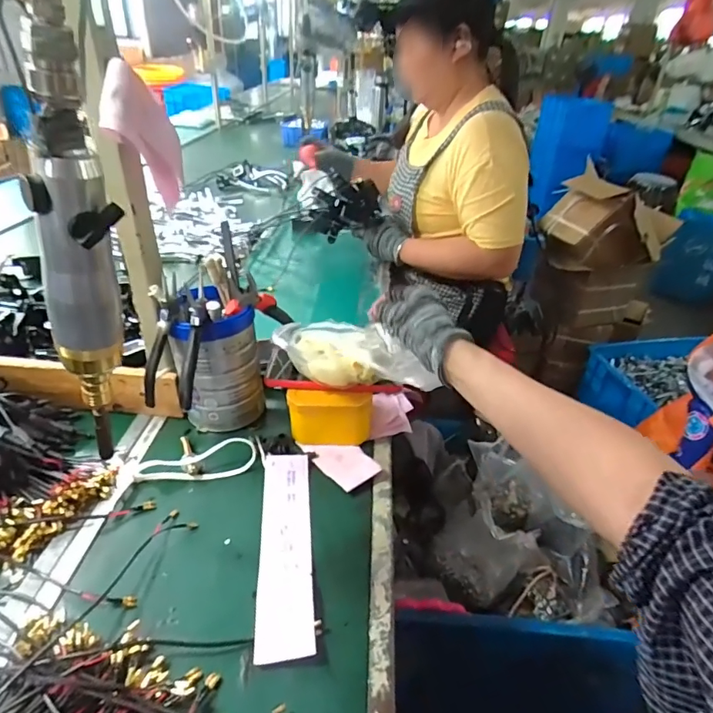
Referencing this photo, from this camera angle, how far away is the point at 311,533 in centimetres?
47.0

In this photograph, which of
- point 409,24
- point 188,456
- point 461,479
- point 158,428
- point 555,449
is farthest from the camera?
point 409,24

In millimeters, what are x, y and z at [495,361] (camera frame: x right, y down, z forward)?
(114, 4, 384)

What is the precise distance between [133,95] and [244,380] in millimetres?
312

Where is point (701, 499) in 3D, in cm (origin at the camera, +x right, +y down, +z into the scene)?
(18.7, 7.7, 25.4)

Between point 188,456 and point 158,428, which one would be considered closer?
point 188,456

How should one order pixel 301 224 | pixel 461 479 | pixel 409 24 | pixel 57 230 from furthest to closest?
pixel 301 224, pixel 409 24, pixel 461 479, pixel 57 230

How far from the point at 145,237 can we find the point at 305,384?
0.23 metres

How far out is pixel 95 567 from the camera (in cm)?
42.6

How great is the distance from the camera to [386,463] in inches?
21.63

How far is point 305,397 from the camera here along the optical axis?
21.47 inches

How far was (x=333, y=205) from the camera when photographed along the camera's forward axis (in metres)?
1.04

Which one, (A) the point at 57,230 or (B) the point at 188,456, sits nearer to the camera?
(A) the point at 57,230

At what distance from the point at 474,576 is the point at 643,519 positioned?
0.52m

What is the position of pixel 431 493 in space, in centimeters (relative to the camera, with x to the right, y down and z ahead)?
(13.5, 24.7, 84.0)

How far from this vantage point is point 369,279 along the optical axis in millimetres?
993

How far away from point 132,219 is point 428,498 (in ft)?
2.12

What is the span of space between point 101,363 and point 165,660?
9.34 inches

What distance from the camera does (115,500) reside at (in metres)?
0.49

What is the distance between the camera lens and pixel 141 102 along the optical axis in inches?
16.03

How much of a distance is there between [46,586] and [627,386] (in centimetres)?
164.3

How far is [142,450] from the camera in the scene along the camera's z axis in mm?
548

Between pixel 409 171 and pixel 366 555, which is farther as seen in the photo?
pixel 409 171
